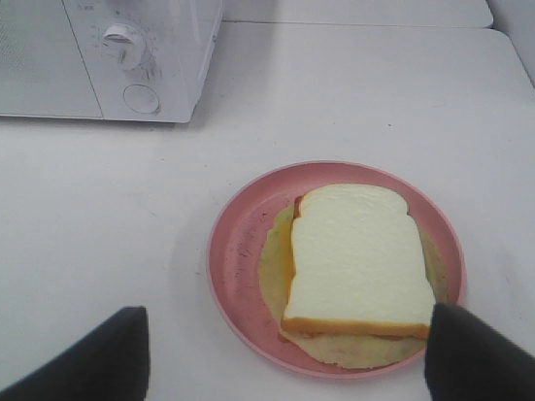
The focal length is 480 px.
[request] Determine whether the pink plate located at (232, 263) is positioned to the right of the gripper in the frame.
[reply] Nope
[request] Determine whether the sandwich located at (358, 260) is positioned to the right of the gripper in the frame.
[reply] Yep
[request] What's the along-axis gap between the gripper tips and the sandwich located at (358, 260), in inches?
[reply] About 8.8 in along the axis.
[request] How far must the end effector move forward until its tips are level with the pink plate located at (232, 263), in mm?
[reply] 273 mm.
